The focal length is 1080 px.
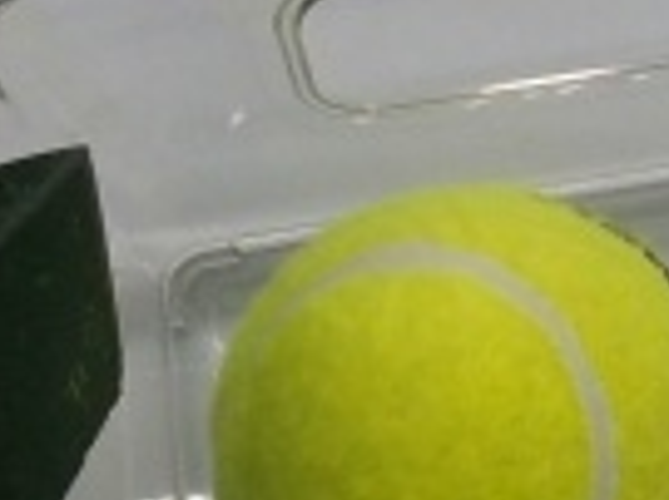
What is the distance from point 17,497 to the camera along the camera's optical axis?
0.280 feet

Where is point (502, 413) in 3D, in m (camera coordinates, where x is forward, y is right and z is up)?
(0.107, 0.017, -0.017)

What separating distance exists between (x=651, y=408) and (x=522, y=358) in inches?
0.60

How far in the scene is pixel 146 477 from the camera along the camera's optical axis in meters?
0.175

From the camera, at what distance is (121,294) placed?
7.44 inches

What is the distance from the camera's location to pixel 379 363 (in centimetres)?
11.1

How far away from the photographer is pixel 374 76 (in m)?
0.199

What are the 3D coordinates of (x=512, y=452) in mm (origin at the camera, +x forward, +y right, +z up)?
(106, 18, -21)

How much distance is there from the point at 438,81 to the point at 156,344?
0.225ft

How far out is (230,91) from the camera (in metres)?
0.153

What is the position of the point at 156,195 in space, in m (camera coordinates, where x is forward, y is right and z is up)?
(0.192, -0.030, 0.009)

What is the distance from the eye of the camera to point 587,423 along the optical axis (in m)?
0.107

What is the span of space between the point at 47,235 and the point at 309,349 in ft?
0.110

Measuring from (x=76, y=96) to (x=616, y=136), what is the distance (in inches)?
3.71

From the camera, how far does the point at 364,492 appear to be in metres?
0.110

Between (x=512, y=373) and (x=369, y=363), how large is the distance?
1.5 centimetres

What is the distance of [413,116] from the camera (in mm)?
195

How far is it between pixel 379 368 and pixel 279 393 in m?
0.012
